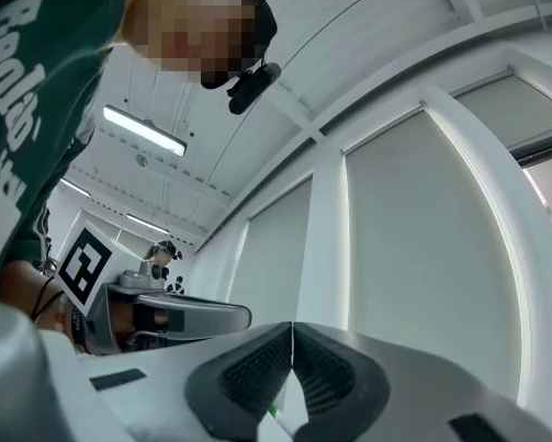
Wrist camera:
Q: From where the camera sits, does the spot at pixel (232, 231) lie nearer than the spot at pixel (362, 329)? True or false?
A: false
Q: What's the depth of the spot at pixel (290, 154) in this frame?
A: 5.6 ft
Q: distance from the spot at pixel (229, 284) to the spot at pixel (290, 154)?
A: 5.6 ft
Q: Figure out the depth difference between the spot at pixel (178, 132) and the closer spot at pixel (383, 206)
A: 3.0 ft
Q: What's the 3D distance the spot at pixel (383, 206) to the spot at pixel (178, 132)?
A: 7.1 ft
